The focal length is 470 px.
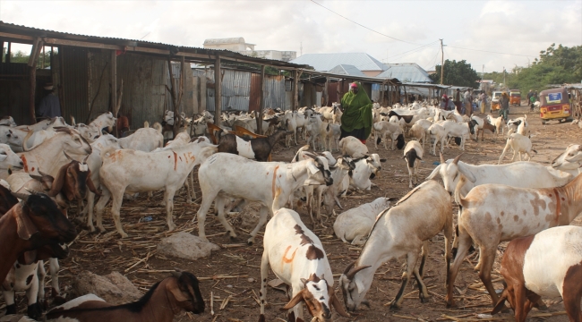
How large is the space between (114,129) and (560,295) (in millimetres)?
11654

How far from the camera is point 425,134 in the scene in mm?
18609

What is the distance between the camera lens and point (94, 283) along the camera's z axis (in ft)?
15.7

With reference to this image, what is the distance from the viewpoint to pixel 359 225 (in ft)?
23.4

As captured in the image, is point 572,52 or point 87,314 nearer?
point 87,314

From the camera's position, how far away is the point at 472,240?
5500mm

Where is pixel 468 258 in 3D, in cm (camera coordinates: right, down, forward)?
(250, 138, 664)

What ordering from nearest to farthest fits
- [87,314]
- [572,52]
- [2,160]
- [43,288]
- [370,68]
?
[87,314] < [43,288] < [2,160] < [370,68] < [572,52]

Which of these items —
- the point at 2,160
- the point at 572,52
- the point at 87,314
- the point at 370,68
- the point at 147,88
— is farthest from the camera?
the point at 572,52

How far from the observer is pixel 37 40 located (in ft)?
30.2

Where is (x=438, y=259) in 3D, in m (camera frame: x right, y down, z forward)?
(2.08, 1.40, 6.68)

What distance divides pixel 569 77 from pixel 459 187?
64.8 m

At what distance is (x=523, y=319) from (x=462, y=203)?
4.44 feet

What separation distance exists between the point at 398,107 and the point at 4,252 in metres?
24.8

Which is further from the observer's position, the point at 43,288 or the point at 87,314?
the point at 43,288

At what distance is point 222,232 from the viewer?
773 centimetres

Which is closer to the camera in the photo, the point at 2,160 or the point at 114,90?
the point at 2,160

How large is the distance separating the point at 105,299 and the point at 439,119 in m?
18.9

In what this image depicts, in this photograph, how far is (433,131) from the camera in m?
16.7

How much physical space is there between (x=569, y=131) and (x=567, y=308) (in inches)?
966

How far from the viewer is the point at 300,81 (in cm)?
2905

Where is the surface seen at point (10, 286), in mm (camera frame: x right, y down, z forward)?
(-2468, 1106, 4152)

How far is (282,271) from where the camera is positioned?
4.48 m
